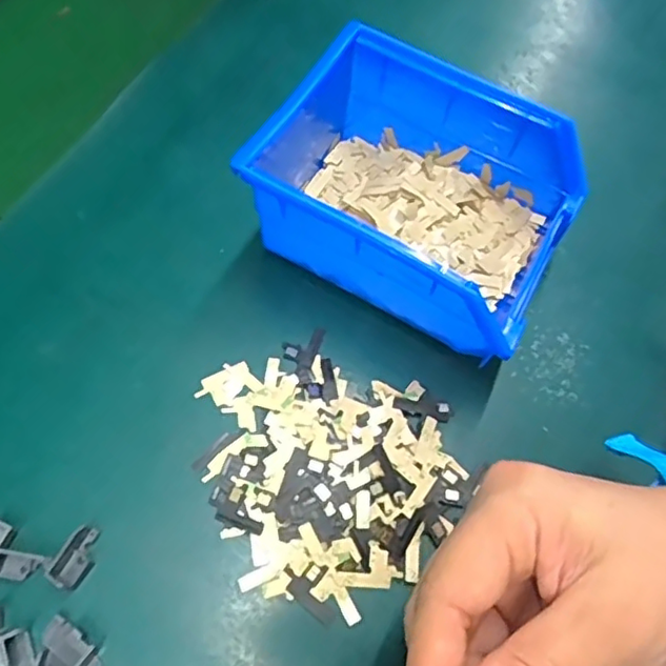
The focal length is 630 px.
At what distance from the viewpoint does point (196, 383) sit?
0.949ft

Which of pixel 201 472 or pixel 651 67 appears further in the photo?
pixel 651 67

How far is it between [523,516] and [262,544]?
0.121m

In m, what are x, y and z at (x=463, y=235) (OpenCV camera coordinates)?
(0.065, -0.049, 0.307)

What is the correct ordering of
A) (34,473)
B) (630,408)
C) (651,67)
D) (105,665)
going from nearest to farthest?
(105,665) → (34,473) → (630,408) → (651,67)

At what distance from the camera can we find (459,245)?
306mm

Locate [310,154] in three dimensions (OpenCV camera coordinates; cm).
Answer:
(-1.2, -9.8, 33.8)

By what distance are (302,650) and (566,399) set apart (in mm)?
162

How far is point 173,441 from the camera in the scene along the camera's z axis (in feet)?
0.914

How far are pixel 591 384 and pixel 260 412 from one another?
16.0cm

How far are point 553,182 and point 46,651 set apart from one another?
29.4 cm

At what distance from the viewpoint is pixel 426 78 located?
0.961 feet

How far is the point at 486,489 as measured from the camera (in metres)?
0.185

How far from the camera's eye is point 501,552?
0.176 meters

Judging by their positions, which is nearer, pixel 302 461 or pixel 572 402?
pixel 302 461

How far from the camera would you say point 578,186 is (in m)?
0.301

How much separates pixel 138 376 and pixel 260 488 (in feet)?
0.253

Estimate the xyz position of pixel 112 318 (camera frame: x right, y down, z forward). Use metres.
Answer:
(-0.105, -0.007, 0.299)

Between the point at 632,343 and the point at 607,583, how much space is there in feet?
0.577

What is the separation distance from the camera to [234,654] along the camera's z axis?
0.247 metres

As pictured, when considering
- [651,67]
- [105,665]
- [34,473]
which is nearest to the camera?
[105,665]

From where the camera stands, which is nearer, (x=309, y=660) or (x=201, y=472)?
(x=309, y=660)

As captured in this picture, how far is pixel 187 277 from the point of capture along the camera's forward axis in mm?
311
